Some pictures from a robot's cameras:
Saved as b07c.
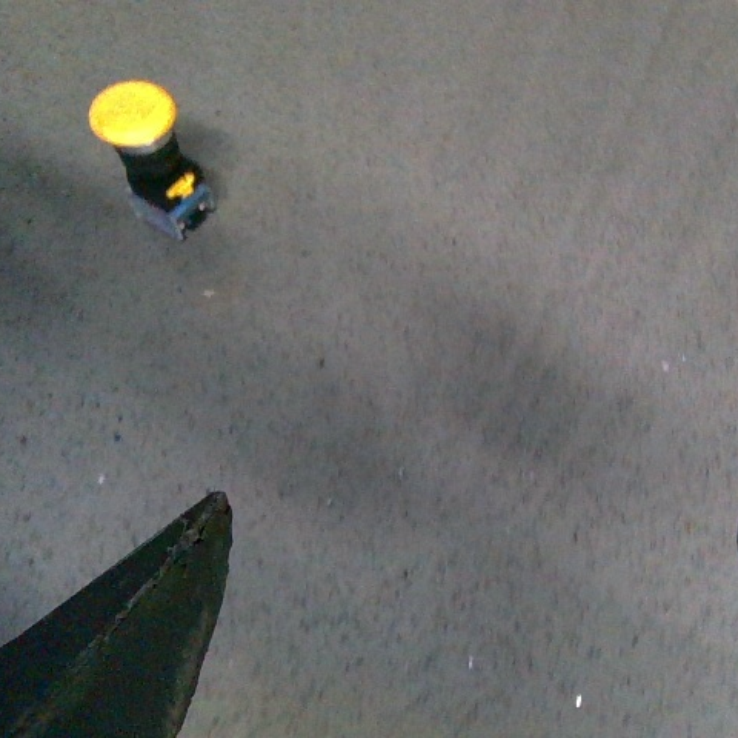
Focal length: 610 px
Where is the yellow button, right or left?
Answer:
left
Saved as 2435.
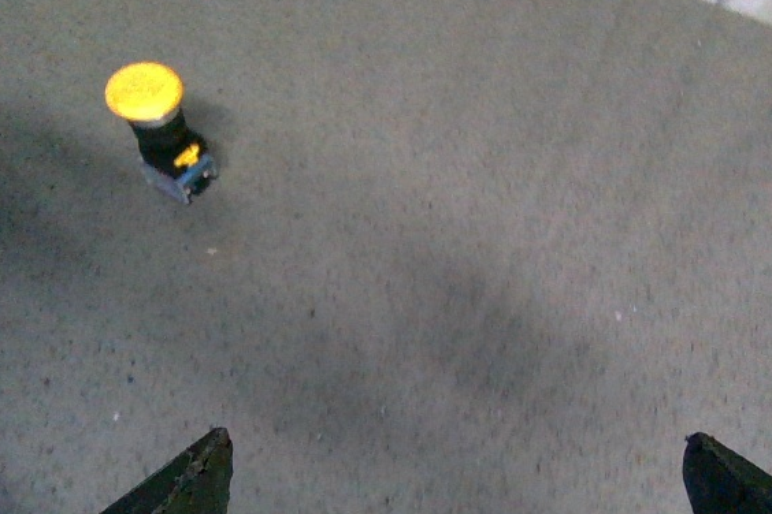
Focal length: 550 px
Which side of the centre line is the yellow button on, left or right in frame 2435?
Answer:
left
